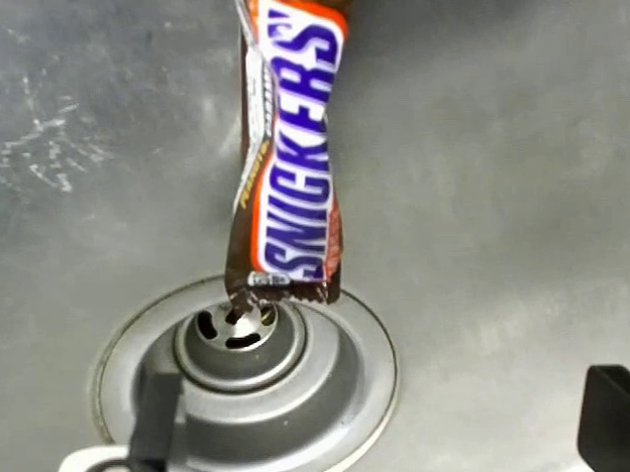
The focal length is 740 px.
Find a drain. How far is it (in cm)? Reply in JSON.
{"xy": [284, 366], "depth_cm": 30.7}
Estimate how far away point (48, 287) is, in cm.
23.5
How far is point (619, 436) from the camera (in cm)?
14.2
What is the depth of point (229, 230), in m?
0.233
